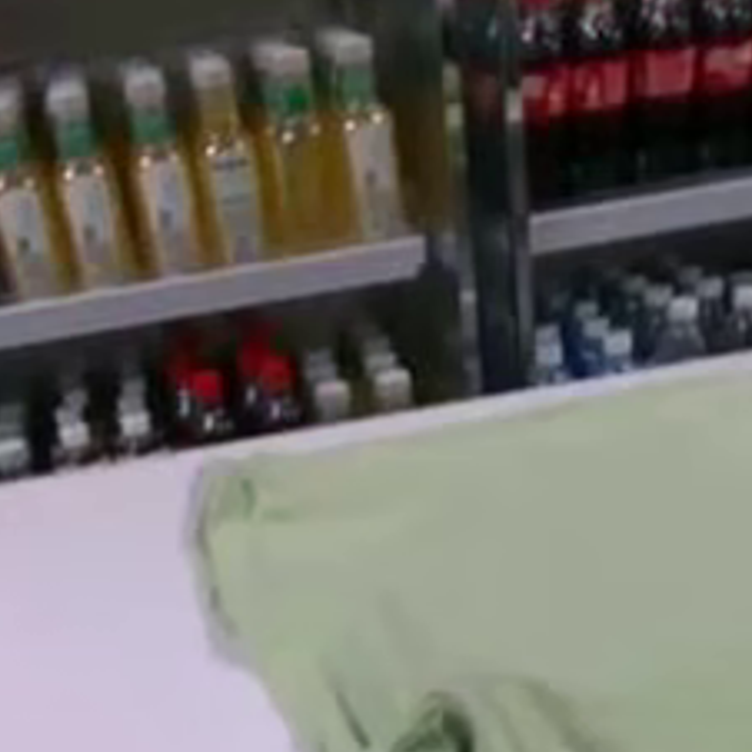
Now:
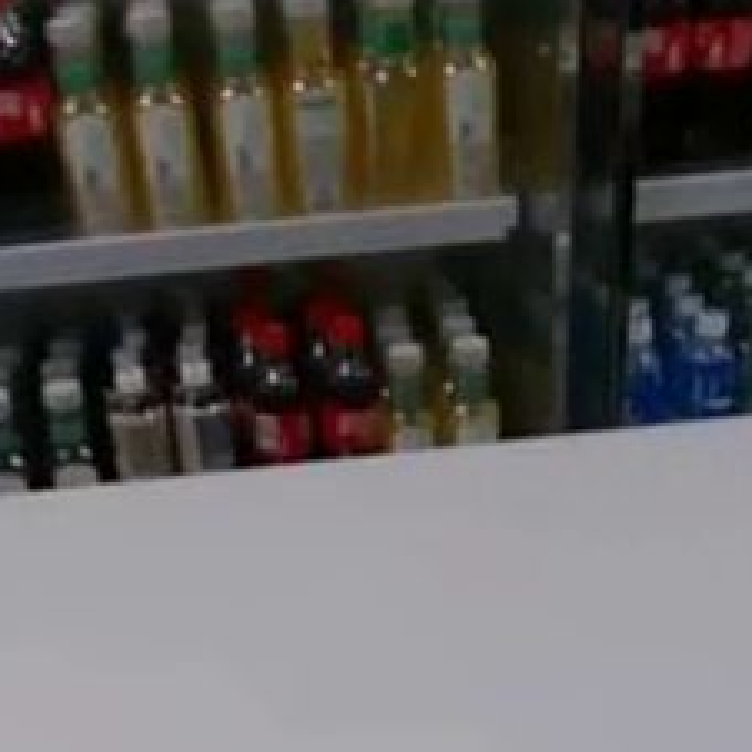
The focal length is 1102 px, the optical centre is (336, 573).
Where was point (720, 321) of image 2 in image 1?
[624, 339]
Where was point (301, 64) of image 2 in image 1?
[211, 129]
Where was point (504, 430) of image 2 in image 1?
hidden
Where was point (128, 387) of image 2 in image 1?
[71, 441]
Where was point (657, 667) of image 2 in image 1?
[496, 573]
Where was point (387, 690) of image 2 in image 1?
[269, 611]
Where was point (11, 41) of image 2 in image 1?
out of view
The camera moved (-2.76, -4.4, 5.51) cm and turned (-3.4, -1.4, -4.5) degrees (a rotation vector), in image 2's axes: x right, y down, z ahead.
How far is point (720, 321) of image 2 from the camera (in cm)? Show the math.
In image 1: (624, 339)
Lens distortion: small
Corrected for the turn = (624, 339) rotated by (3.4, 1.4, 4.5) degrees = (678, 293)
Disparity in x = 678 - 720 = -42 px
Pixels from centre = 678 - 336 = 342 px
Depth = (focal length * move right - pixels from centre * move ahead) / disparity = (1102 * (-2.76) - 342 * 5.51) / (-42) = (-3041.52 - 1884.42) / (-42) = -4925.94 / (-42) = 117.3 cm
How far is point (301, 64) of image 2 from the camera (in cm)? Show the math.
In image 1: (211, 129)
Lens distortion: small
Corrected for the turn = (211, 129) rotated by (3.4, 1.4, 4.5) degrees = (274, 44)
Disparity in x = 274 - 301 = -27 px
Pixels from centre = 274 - 336 = -62 px
Depth = (focal length * move right - pixels from centre * move ahead) / disparity = (1102 * (-2.76) - (-62) * 5.51) / (-27) = (-3041.52 - (-341.62)) / (-27) = -2699.9 / (-27) = 100.0 cm
